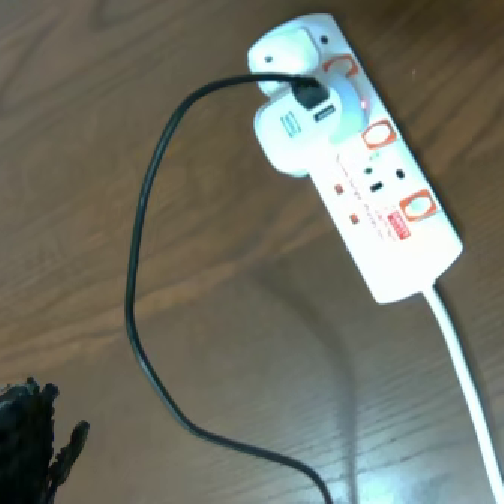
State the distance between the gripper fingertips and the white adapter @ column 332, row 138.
~22.6 cm
